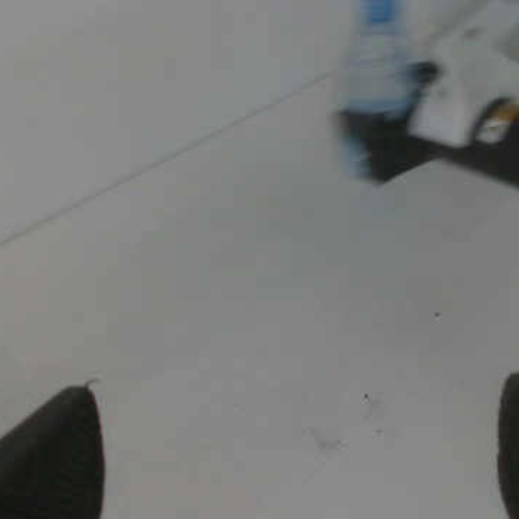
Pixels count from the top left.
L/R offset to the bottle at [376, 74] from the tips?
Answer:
For the bottle at [376, 74]: 7 cm right.
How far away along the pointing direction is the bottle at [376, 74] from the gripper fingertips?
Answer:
About 41 cm, forward only.
